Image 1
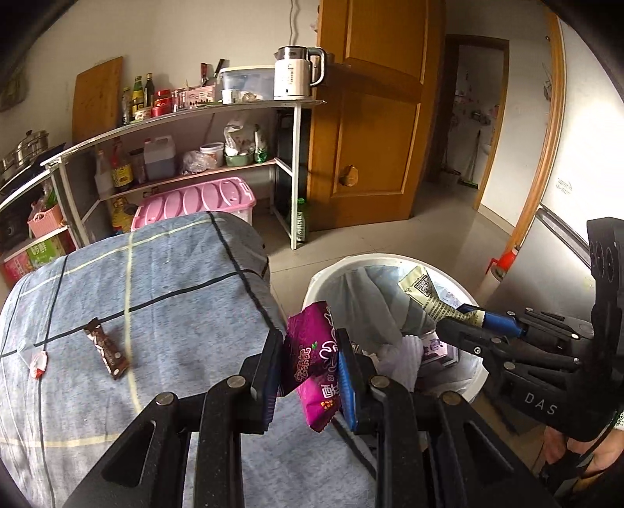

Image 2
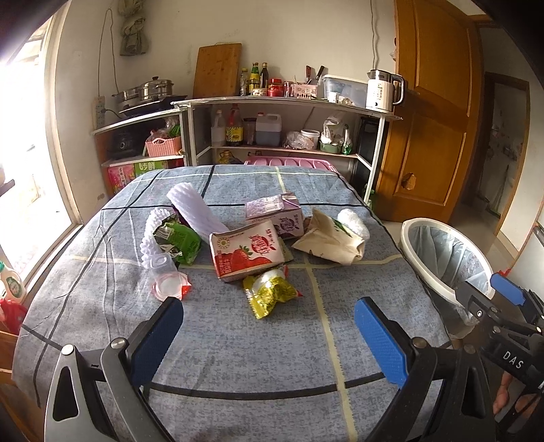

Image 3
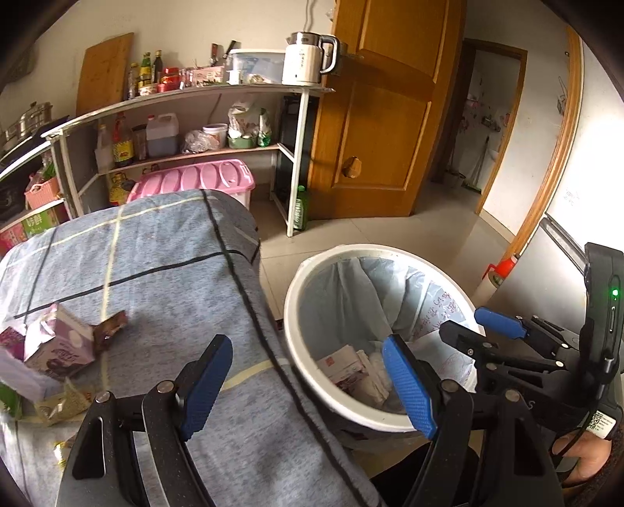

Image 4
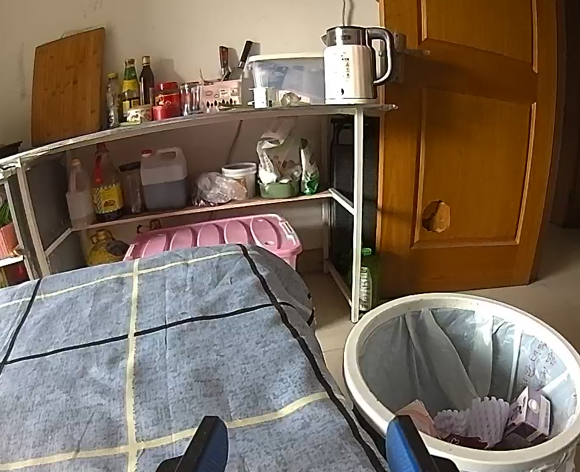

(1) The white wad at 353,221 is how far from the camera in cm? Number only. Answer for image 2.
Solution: 30.5
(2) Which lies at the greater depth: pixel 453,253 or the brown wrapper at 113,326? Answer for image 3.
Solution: pixel 453,253
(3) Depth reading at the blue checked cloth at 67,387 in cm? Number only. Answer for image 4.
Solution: 28.6
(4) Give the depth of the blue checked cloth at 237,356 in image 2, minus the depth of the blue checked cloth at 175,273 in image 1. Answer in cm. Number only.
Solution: -13.0
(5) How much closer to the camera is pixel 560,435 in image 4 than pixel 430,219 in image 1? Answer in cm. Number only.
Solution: 145.9
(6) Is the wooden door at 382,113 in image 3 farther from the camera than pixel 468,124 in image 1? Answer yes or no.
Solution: No
